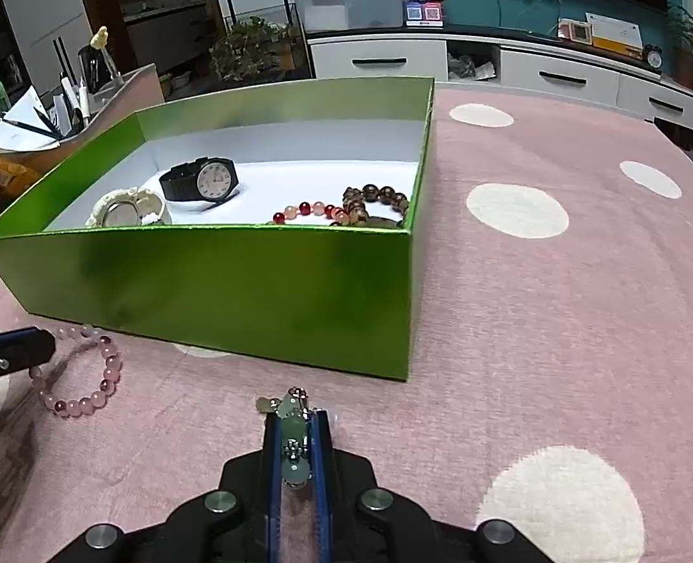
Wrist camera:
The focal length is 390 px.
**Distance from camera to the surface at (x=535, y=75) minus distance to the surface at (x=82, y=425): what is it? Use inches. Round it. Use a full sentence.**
The camera's distance to the surface at (x=535, y=75) is greater than its distance to the surface at (x=82, y=425) by 50 inches.

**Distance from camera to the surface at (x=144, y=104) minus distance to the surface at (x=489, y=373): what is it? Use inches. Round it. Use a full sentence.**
The camera's distance to the surface at (x=144, y=104) is greater than its distance to the surface at (x=489, y=373) by 11 inches.

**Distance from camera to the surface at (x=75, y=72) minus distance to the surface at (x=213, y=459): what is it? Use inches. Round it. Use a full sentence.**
The camera's distance to the surface at (x=75, y=72) is greater than its distance to the surface at (x=213, y=459) by 72 inches.

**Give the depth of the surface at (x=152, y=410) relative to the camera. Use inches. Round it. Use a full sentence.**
Seen from the camera, the surface at (x=152, y=410) lies at a depth of 6 inches.

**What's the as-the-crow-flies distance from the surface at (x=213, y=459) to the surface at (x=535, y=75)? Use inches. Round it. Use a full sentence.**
The distance of the surface at (x=213, y=459) from the surface at (x=535, y=75) is about 74 inches.

